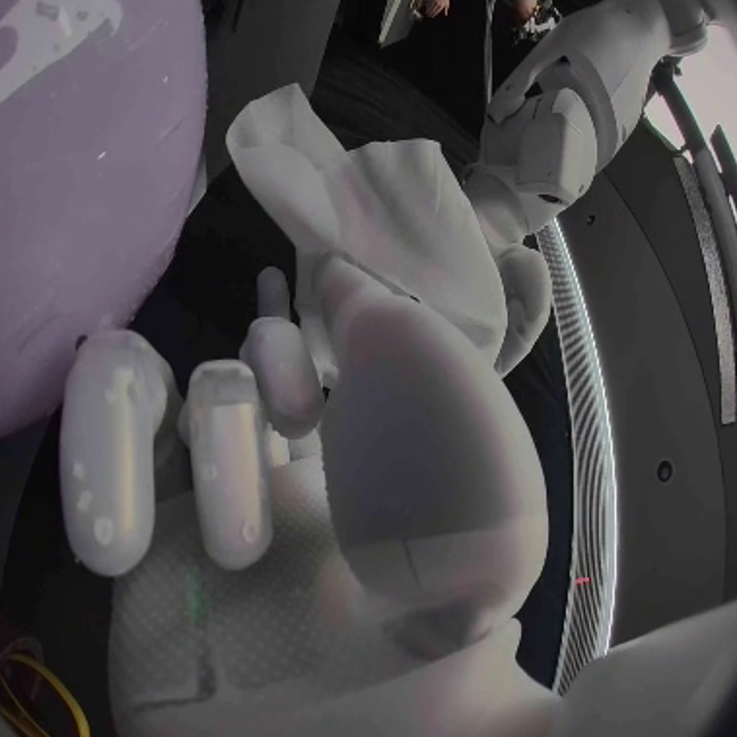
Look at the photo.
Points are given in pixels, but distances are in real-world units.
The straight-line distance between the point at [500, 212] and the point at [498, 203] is 0.6 centimetres.
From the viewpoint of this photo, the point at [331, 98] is 104.3 centimetres away.
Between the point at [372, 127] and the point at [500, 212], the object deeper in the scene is the point at [372, 127].
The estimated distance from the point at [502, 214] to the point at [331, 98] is 135.9 centimetres.
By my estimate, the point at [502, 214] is 17.9 centimetres from the camera.
